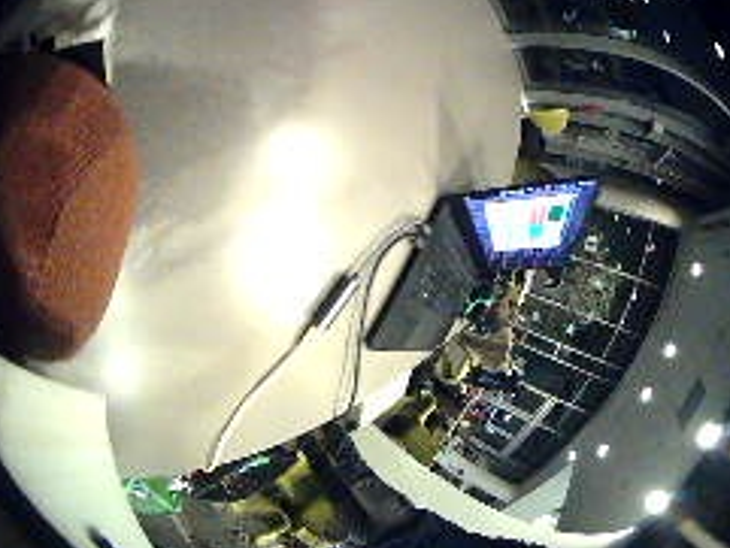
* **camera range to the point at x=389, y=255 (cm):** 29.3
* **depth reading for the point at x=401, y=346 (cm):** 40.0
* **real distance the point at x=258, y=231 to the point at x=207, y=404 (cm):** 18.2
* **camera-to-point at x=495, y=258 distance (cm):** 50.2
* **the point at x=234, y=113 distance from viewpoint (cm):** 11.2
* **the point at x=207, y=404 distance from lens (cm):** 18.0
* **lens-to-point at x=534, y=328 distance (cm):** 514.7
